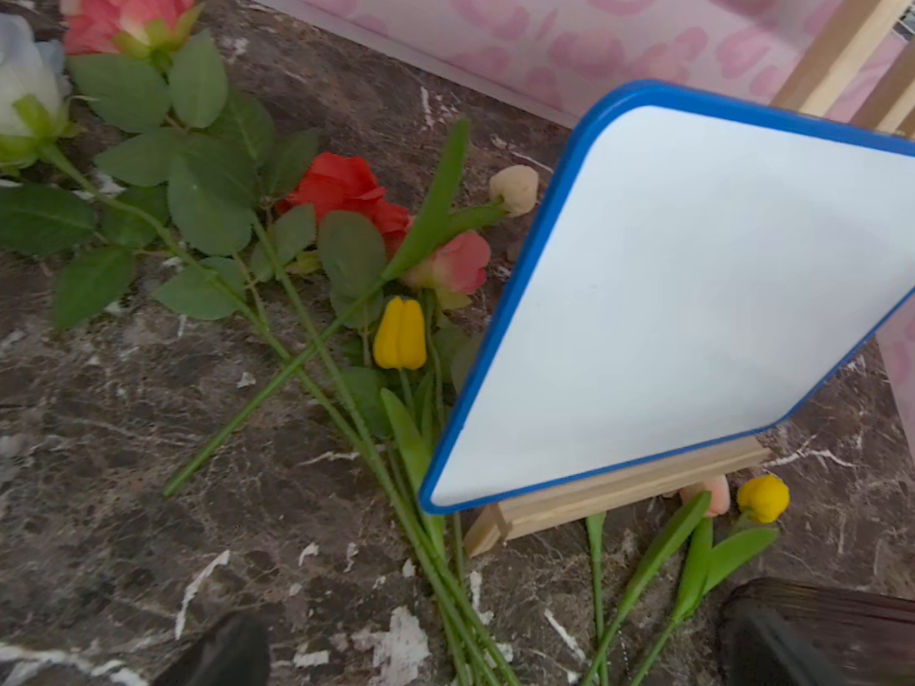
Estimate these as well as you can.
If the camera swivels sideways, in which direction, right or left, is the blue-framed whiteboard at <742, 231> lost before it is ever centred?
Left

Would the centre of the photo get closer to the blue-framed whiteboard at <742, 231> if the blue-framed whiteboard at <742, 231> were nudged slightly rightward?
No

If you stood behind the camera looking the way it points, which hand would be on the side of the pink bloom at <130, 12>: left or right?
Left

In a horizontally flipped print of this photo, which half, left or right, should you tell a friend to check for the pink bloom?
Right

